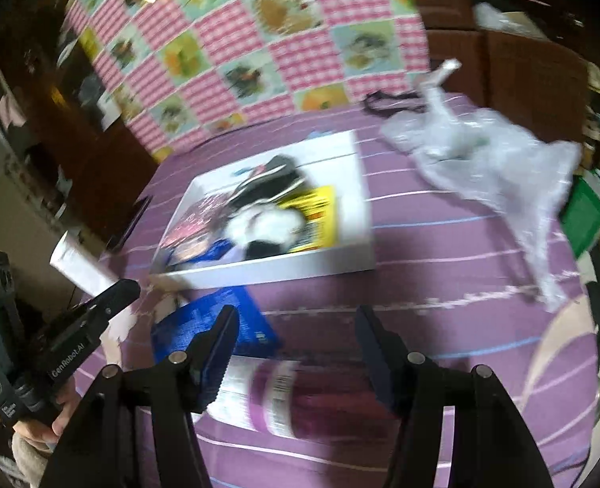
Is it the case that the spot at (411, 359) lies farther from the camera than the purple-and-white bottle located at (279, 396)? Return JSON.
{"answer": false}

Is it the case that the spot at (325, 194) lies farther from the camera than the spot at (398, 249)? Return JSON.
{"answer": true}

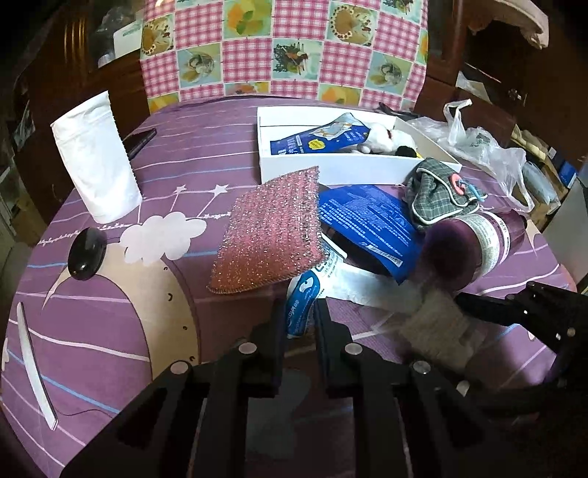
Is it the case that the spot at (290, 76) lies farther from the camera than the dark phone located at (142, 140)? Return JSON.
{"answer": true}

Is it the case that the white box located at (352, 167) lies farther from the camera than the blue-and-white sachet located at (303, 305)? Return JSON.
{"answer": true}

